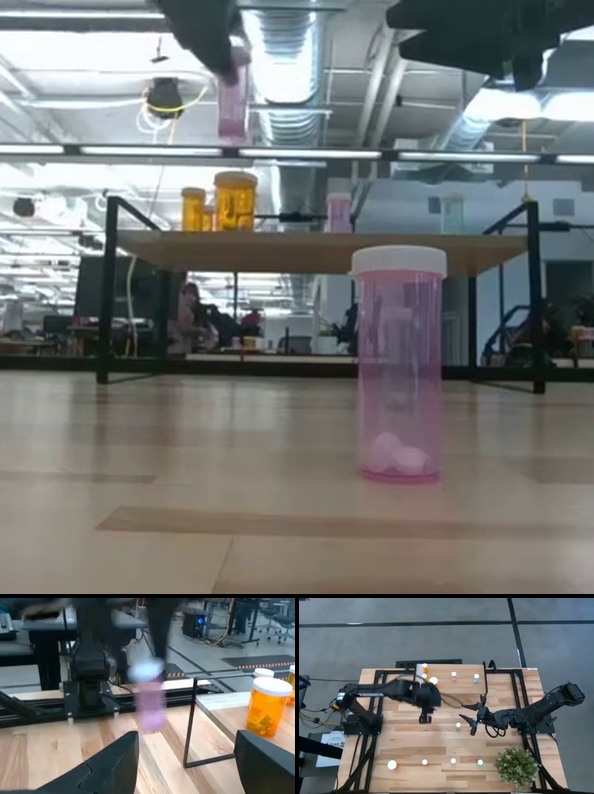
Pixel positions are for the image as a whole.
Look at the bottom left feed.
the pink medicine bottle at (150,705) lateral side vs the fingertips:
left
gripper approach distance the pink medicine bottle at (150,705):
0.108 m
